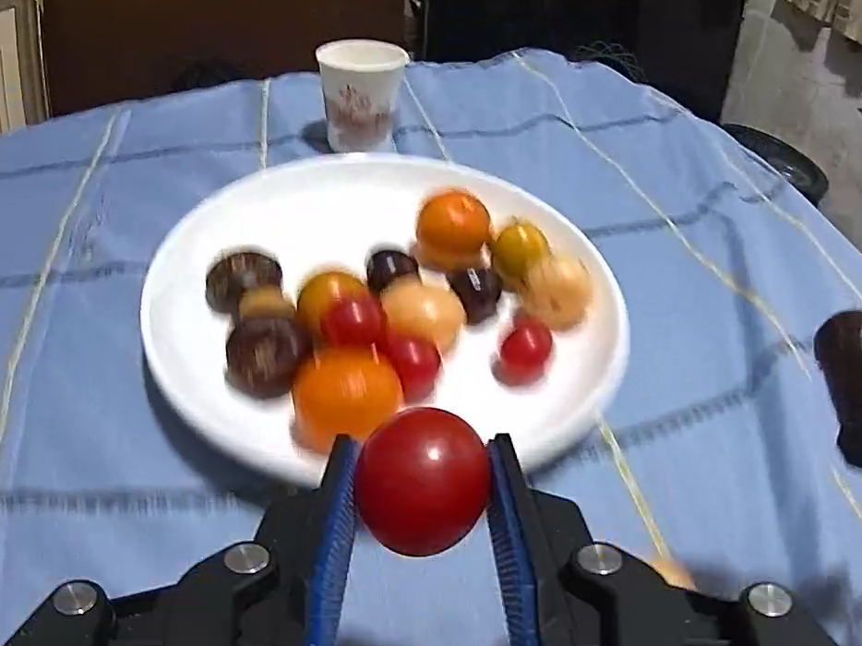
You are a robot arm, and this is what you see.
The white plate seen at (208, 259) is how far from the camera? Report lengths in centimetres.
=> 31.4 centimetres
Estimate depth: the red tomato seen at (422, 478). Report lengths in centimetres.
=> 10.2 centimetres
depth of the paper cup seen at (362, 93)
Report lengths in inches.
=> 16.2 inches
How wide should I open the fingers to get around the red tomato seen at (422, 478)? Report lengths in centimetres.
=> 2.9 centimetres
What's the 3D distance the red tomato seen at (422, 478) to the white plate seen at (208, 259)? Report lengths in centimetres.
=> 25.3 centimetres
